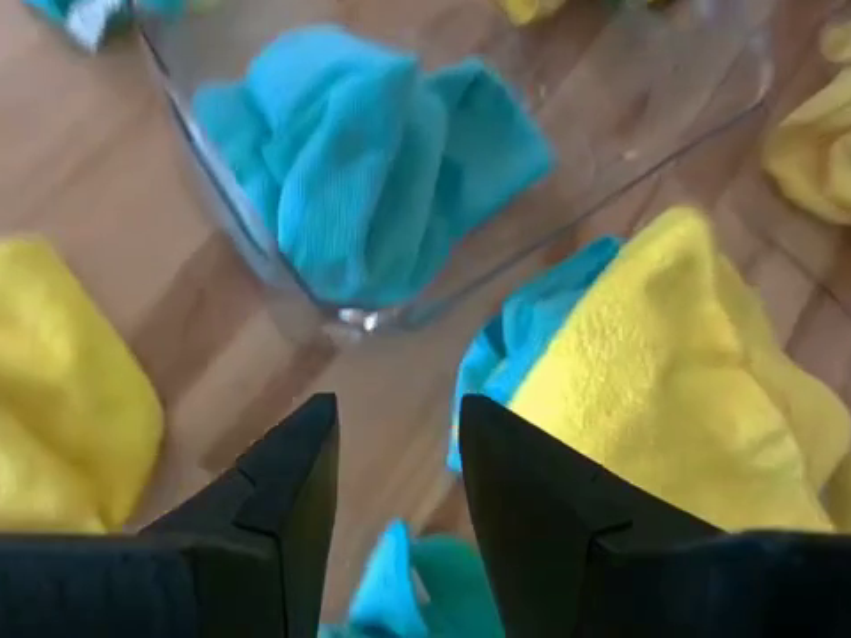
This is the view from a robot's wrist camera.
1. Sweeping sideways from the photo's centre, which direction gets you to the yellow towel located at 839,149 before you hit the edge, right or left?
right
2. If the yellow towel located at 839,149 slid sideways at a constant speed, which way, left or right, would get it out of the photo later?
left
